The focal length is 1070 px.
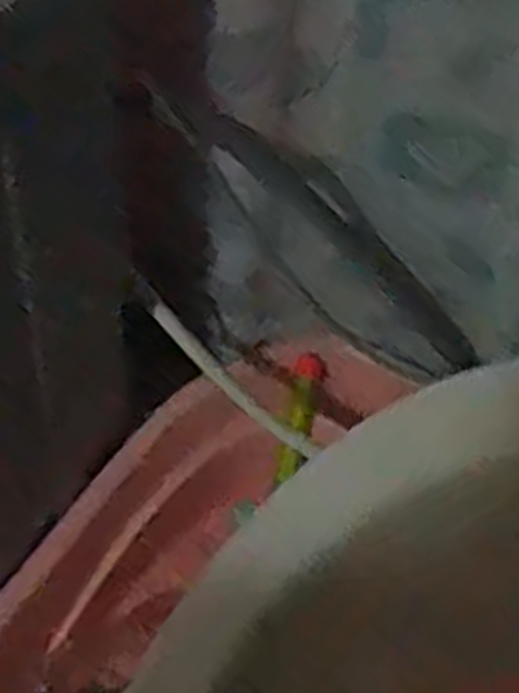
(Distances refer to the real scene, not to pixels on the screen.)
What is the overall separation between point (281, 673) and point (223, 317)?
2.518 ft

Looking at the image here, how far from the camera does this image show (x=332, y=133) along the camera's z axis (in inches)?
41.84

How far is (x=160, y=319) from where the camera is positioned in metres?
1.22

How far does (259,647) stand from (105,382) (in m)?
0.77

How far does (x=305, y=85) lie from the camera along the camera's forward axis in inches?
40.81

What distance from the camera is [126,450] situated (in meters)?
1.27

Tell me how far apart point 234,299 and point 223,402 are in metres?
0.14

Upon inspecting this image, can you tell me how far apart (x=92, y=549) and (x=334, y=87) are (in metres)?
0.58

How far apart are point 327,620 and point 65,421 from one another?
2.565 feet

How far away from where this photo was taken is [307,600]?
50.2 centimetres

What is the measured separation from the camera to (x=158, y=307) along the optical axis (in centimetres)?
121.5

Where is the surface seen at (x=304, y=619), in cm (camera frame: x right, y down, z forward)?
(2.1, 12.1, 50.0)

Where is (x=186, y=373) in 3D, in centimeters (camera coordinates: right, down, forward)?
(-8.6, 3.0, 128.2)

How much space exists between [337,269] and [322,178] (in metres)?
0.12

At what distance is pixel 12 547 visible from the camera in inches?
50.20

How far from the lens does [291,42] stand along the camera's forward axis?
99.9 cm

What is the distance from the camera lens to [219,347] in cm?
125.9

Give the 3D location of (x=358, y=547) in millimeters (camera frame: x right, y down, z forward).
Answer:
(46, 92, 508)
